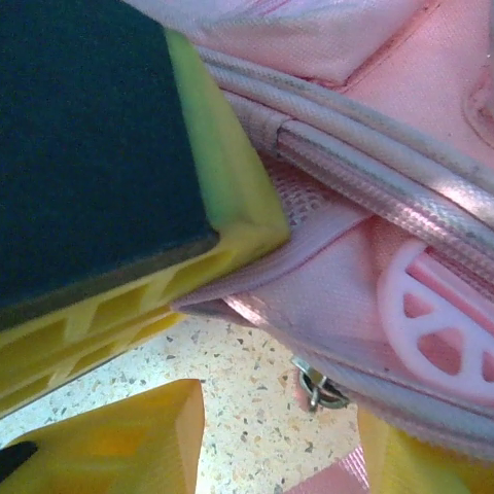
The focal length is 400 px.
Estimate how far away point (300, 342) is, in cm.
6.5
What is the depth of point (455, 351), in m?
0.064
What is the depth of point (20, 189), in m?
0.035
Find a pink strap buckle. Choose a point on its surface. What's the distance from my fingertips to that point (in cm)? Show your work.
Where the fingertips would meet: pixel (280, 400), depth ~ 9.3 cm
Pink strap buckle: pixel (459, 342), depth ~ 6.4 cm
Forward = object depth - fingertip depth = 6.4 - 9.3 = -2.9 cm
Right of the fingertips ~ 2.8 cm
Down from the fingertips ~ -2.0 cm
Straight-line distance = sqrt(forward**2 + right**2 + down**2) = sqrt((-2.9)**2 + 2.8**2 + (-2.0)**2) = 4.5 cm
